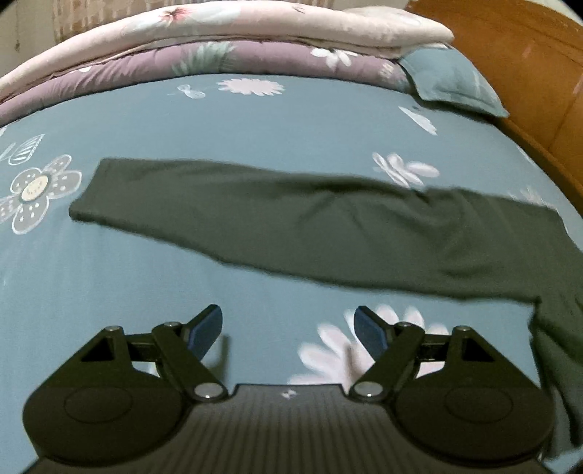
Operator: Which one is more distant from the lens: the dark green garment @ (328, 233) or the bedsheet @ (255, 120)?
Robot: In terms of distance to the camera, between the dark green garment @ (328, 233) and the bedsheet @ (255, 120) the larger belongs to the bedsheet.
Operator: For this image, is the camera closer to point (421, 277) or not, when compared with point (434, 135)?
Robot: yes
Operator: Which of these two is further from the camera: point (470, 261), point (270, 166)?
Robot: For point (470, 261) versus point (270, 166), the deeper object is point (270, 166).
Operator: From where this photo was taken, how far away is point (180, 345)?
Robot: The z-distance from the camera to point (180, 345) is 83mm.
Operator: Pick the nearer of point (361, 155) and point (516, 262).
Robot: Of the two, point (361, 155) and point (516, 262), the one nearest the camera is point (516, 262).
